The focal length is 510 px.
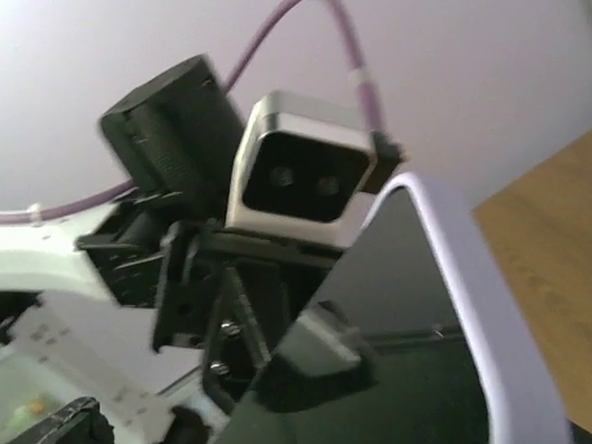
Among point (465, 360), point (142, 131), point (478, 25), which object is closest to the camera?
point (465, 360)

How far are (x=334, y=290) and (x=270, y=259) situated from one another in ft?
0.26

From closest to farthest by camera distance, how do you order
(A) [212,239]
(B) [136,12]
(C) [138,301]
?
(A) [212,239] < (C) [138,301] < (B) [136,12]

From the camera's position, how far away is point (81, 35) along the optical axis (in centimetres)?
68.3

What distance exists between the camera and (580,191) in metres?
0.65

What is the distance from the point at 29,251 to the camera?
360 millimetres

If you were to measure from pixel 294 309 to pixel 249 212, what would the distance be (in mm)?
47

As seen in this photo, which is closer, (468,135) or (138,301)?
(138,301)

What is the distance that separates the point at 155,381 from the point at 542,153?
773mm

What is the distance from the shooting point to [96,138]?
735 millimetres

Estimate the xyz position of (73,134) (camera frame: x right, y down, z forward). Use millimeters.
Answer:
(-317, -124, 730)

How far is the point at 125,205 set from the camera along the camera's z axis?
1.132ft

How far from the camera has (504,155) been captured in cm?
80.2

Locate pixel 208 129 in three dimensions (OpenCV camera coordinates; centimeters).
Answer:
(-4.5, -4.8, 26.5)

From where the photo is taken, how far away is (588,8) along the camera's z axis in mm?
729

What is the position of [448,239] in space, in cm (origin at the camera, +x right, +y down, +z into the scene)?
(2.7, 0.3, 9.1)

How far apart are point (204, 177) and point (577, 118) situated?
724mm

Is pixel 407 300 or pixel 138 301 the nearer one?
pixel 407 300

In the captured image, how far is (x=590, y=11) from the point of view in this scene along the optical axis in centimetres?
73.0

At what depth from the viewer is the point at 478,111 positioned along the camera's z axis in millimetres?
774

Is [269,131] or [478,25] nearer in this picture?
[269,131]

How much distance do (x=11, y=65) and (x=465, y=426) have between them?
0.78 m

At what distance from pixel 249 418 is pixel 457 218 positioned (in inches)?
3.97
